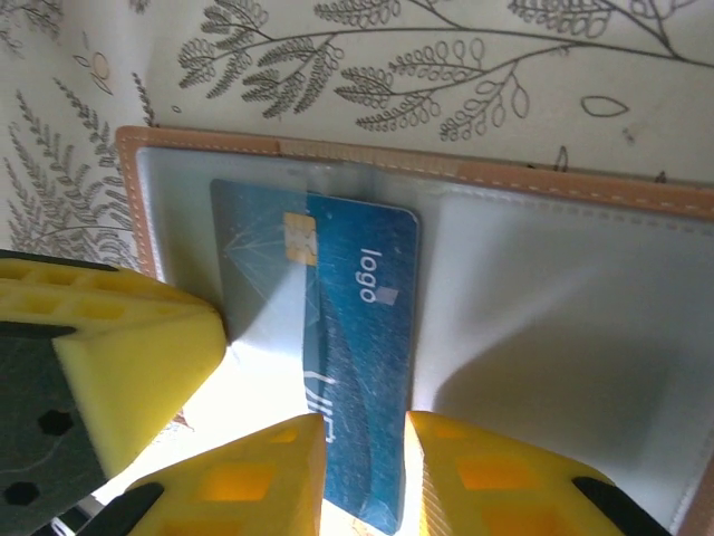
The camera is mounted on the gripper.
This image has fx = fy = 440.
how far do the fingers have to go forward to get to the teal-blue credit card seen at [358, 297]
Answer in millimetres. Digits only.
17
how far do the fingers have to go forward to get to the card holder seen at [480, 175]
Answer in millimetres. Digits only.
9
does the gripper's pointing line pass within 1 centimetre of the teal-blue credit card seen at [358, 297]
no
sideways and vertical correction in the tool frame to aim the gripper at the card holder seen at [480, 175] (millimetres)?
21 to the right and 53 up
